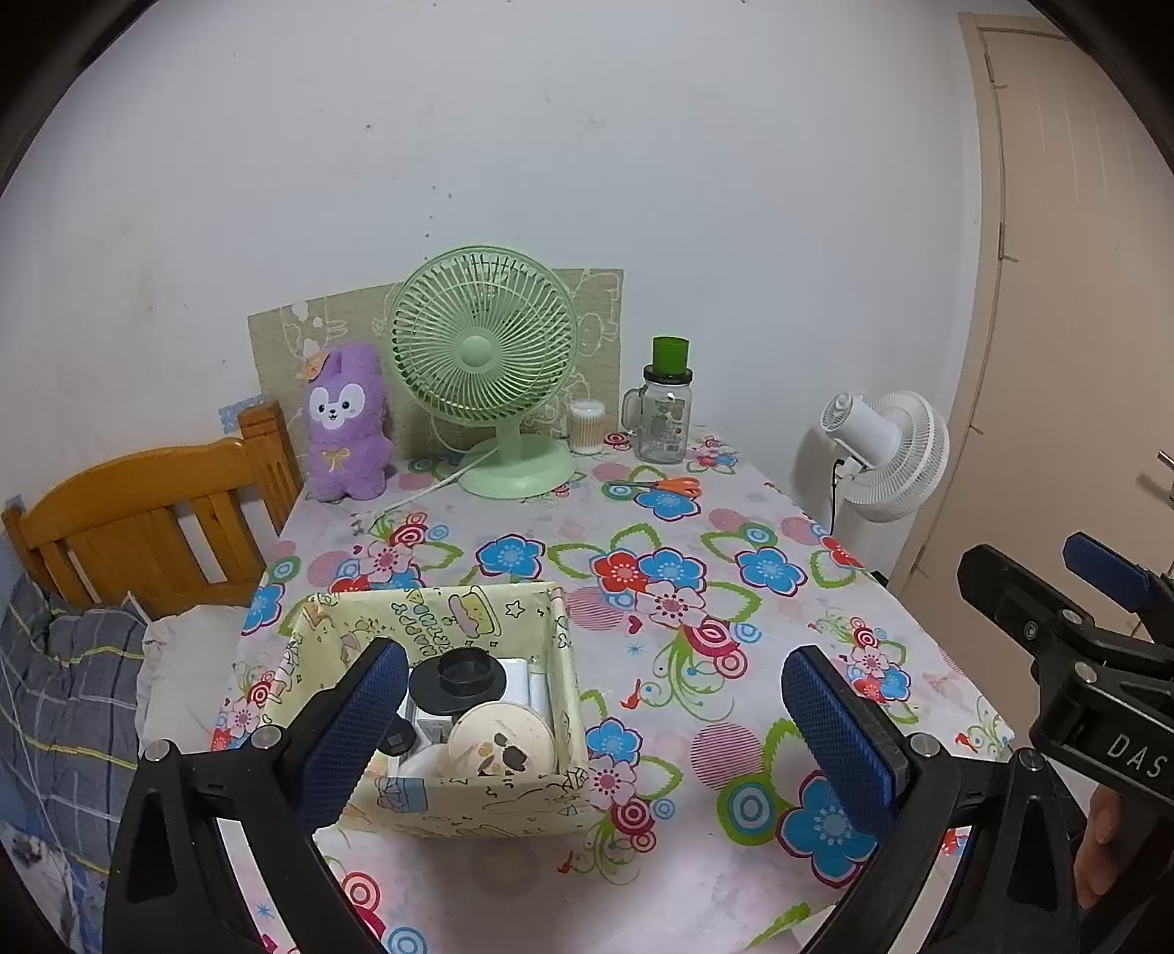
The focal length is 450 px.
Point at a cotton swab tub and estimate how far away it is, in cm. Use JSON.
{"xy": [588, 426], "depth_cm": 68.4}
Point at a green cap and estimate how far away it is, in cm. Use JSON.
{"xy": [671, 356], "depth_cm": 60.0}
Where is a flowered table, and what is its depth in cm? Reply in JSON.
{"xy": [734, 528], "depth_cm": 54.0}
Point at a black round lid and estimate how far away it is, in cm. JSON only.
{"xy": [458, 672], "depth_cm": 29.8}
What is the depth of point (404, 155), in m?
0.445
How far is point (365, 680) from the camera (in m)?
0.090
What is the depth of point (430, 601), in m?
0.306
